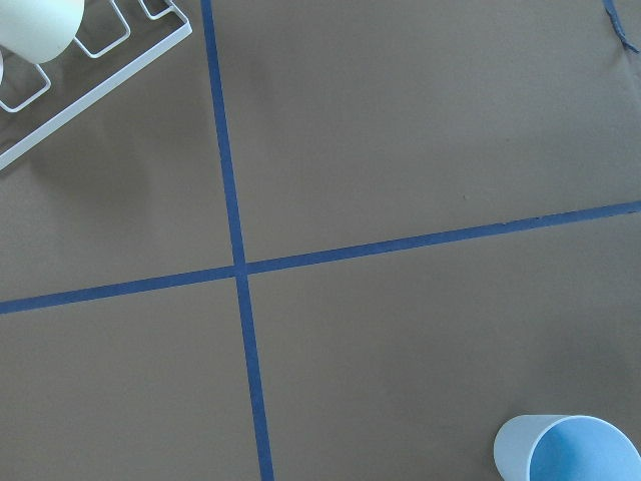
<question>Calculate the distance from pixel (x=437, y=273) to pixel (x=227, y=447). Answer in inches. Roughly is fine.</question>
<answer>9 inches</answer>
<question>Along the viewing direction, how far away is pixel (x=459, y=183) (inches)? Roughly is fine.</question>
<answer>17 inches</answer>
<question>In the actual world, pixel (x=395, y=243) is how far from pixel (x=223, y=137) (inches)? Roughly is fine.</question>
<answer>7 inches</answer>
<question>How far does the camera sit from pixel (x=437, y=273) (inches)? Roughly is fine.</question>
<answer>16 inches</answer>
